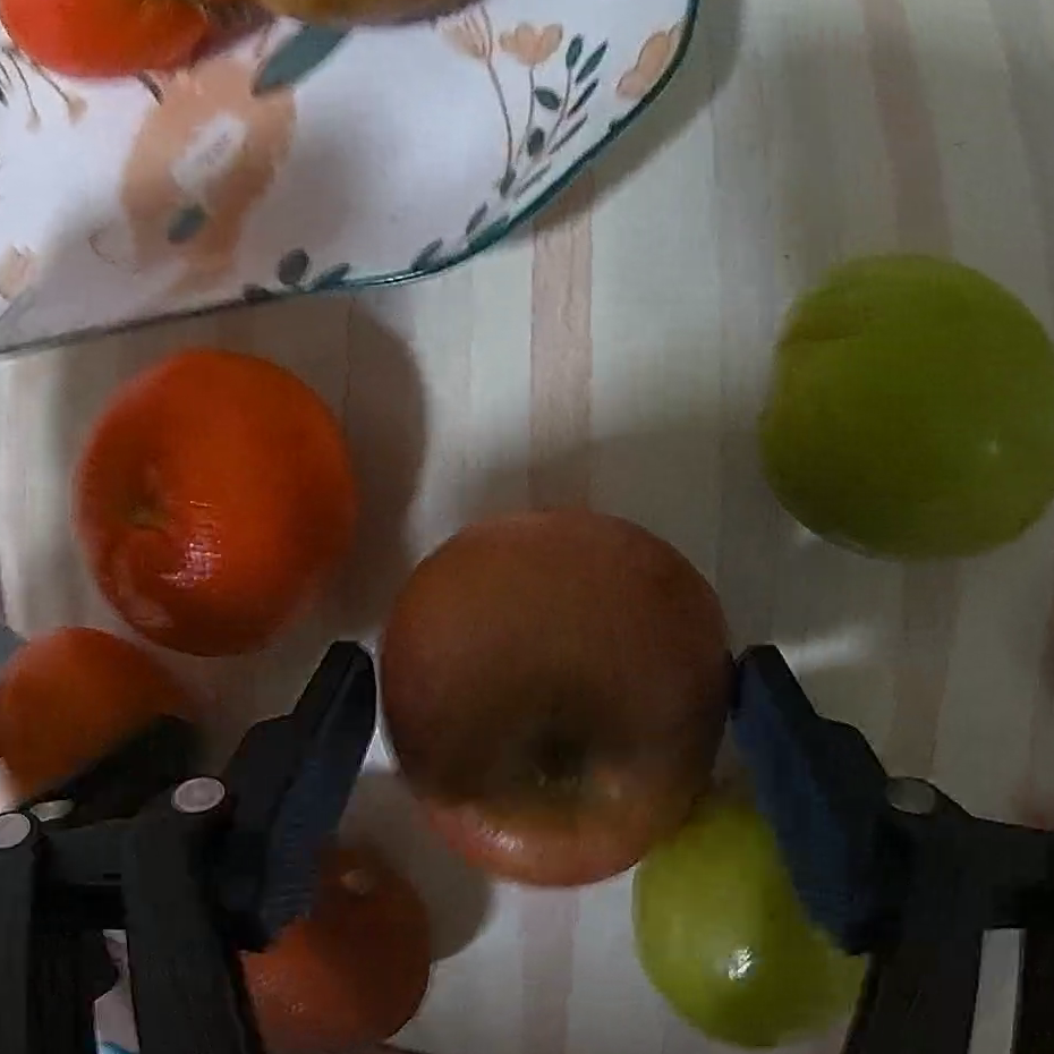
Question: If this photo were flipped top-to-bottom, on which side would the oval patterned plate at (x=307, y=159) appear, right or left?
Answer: left

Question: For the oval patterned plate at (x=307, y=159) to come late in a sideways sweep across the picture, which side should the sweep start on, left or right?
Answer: right

